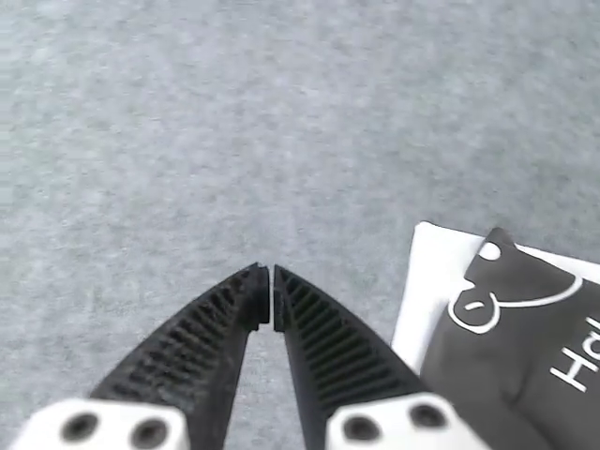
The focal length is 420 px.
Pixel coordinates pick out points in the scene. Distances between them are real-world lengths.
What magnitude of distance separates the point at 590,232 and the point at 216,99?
25.1 cm

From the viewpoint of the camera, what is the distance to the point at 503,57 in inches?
10.92

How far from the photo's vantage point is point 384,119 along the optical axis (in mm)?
273

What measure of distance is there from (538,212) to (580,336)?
0.08 meters

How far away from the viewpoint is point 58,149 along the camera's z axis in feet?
0.89

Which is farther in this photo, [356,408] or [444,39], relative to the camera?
[444,39]

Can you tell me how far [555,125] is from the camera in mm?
274

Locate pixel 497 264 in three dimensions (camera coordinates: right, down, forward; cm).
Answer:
(11.4, 2.5, 24.0)

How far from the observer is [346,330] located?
0.339 feet

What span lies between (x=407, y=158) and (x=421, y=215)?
37mm

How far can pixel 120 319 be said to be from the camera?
10.34 inches

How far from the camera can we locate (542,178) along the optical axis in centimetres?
27.1

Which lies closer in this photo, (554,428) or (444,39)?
(554,428)

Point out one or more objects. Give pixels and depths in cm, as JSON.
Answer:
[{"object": "white shirt", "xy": [421, 282], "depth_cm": 25.7}, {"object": "folded dark shirt", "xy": [525, 356], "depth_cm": 23.9}]

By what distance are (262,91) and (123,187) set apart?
10.8 cm

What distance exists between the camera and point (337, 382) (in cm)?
8.9

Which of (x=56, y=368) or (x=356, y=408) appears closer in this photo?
(x=356, y=408)

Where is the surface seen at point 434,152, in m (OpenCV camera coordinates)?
(0.089, -0.043, 0.272)
